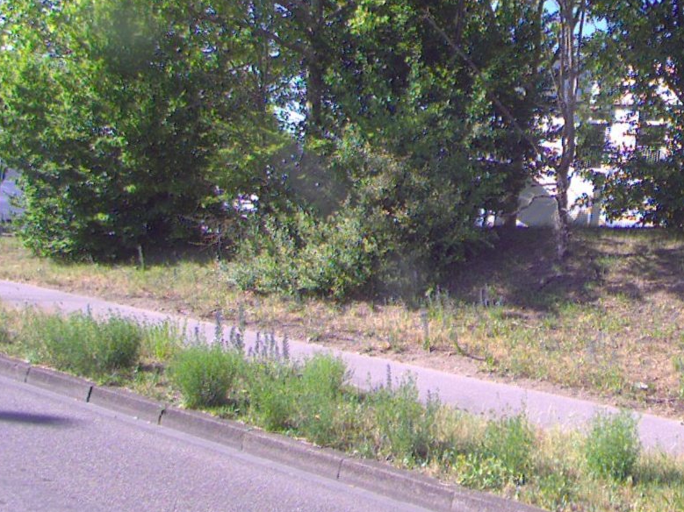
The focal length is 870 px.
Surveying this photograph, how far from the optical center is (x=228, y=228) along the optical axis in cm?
1625

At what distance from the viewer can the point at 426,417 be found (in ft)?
24.4

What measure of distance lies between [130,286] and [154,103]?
13.3ft

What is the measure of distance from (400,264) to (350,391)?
21.2 feet

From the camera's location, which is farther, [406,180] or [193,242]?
[193,242]

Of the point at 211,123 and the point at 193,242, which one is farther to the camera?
the point at 193,242

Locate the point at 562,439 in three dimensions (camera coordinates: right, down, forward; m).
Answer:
(1.81, 1.47, 6.94)

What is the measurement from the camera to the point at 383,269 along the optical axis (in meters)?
14.0

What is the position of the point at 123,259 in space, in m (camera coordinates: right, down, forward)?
(-4.25, 0.10, 18.46)

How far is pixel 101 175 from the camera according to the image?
59.1 feet

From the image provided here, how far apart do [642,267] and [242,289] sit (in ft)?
22.2

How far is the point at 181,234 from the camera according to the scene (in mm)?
17732

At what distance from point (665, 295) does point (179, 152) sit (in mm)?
9856

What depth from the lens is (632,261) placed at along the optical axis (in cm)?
1351

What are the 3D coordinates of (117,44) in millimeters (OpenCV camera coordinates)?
(-4144, -3862, 17712)

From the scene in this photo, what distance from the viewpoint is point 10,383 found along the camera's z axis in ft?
29.6

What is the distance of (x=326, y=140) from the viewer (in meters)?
17.2

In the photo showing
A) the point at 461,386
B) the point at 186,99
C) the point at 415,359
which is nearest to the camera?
the point at 461,386

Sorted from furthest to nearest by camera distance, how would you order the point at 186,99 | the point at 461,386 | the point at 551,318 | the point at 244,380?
the point at 186,99, the point at 551,318, the point at 461,386, the point at 244,380

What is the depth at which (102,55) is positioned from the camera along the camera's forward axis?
17.5 m

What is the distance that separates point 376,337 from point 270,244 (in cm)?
393

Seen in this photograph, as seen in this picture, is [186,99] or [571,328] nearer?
[571,328]

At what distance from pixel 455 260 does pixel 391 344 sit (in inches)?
118
